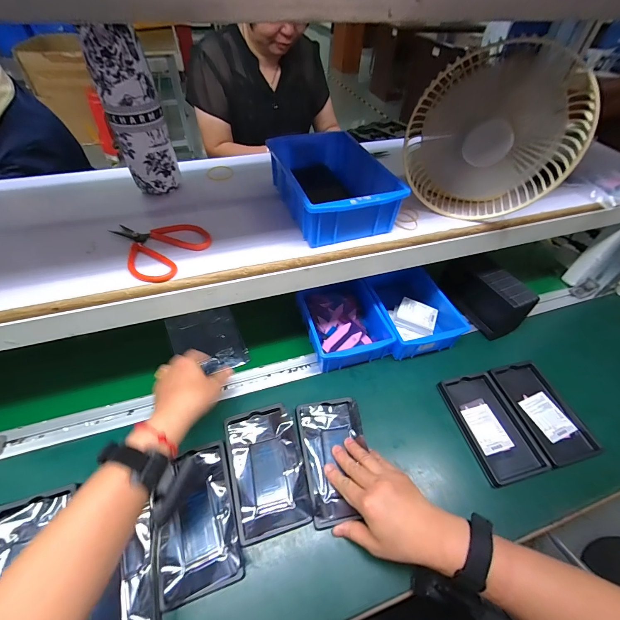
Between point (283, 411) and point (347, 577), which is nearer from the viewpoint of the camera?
point (347, 577)

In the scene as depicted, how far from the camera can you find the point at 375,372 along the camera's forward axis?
0.54 meters

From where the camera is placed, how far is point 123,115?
37.2 centimetres

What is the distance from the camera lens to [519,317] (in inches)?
21.75

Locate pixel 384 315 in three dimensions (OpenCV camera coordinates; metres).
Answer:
(0.131, 0.009, 0.540)

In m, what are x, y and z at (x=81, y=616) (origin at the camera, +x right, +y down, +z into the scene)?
(-0.178, 0.238, 0.239)

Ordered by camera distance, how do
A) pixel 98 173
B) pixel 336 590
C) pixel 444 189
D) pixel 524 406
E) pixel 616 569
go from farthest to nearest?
pixel 616 569 > pixel 98 173 > pixel 524 406 > pixel 444 189 > pixel 336 590

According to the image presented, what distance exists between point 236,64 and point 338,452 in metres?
0.98

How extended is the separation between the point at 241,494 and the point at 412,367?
0.34 m

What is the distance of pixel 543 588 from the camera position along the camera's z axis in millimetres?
295

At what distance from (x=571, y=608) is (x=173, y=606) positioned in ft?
1.29

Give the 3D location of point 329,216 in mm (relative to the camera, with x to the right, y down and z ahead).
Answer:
(23, -111, 364)

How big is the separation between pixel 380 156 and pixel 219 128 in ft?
1.77

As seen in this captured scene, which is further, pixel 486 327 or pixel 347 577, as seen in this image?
pixel 486 327

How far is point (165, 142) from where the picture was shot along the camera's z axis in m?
0.42

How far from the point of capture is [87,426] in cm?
46.5

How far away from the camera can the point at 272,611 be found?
343 mm

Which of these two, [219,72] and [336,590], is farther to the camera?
[219,72]

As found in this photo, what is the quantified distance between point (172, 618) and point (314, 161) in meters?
0.61

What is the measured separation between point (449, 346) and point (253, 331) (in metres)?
0.37

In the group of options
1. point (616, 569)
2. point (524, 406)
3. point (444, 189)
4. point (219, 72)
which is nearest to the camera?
point (444, 189)

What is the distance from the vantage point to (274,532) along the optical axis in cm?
38.0

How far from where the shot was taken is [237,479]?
16.37 inches
